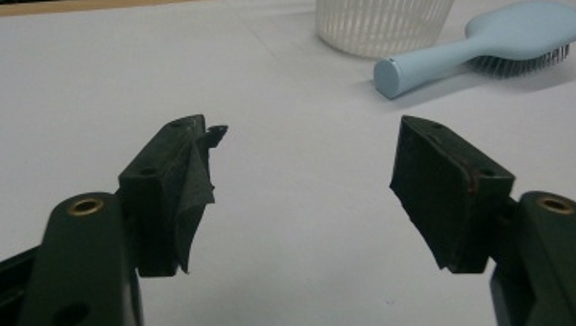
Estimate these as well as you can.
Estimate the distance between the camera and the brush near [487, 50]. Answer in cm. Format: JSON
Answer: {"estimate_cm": 28.9}
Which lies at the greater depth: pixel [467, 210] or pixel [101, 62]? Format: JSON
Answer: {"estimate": "pixel [101, 62]"}
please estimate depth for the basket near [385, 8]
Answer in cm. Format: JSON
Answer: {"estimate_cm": 28.0}
